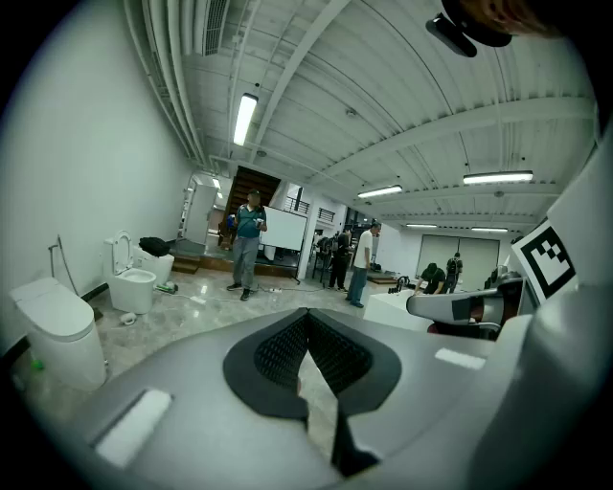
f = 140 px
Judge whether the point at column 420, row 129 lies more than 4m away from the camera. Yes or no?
no
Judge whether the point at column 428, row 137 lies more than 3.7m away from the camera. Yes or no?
no
